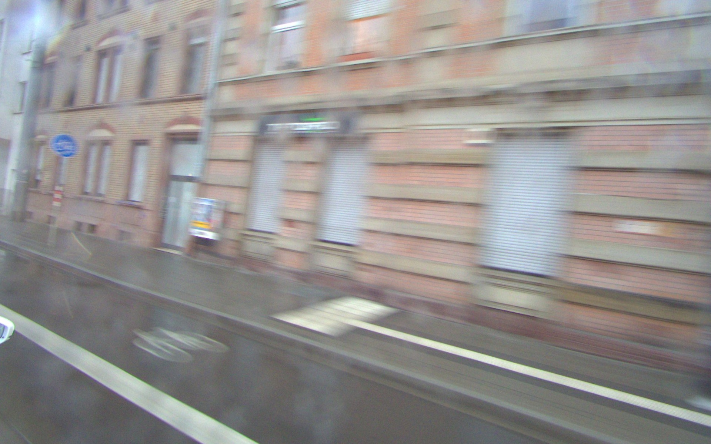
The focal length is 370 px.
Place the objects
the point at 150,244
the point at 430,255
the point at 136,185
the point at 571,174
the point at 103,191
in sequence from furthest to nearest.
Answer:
the point at 103,191
the point at 136,185
the point at 150,244
the point at 430,255
the point at 571,174

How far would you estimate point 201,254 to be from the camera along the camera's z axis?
1006 centimetres

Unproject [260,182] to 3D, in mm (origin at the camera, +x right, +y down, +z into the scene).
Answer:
(-2536, -1253, 9643)

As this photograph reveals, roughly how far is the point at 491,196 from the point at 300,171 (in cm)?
438

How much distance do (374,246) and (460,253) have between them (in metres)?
1.79

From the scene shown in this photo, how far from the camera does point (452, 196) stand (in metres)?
6.63

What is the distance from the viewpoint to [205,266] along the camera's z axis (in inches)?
368

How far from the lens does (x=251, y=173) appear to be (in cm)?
966

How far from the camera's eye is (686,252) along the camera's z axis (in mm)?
5043

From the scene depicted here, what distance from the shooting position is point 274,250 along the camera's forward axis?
905 cm

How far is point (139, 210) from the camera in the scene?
11.8 m

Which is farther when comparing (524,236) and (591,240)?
(524,236)

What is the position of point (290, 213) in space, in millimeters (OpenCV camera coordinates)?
(-1589, -418, 8662)

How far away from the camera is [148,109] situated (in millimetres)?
11902

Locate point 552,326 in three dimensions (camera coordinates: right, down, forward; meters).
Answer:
(3.11, 1.45, 5.83)

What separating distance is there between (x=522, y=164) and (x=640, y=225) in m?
1.95

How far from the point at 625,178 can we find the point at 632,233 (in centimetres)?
80

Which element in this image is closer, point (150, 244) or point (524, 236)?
point (524, 236)

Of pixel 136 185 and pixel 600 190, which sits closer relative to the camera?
pixel 600 190

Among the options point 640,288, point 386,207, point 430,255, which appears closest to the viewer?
point 640,288

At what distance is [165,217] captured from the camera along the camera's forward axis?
11542 mm

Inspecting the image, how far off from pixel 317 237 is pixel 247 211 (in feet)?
7.65

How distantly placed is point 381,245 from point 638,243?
4213mm
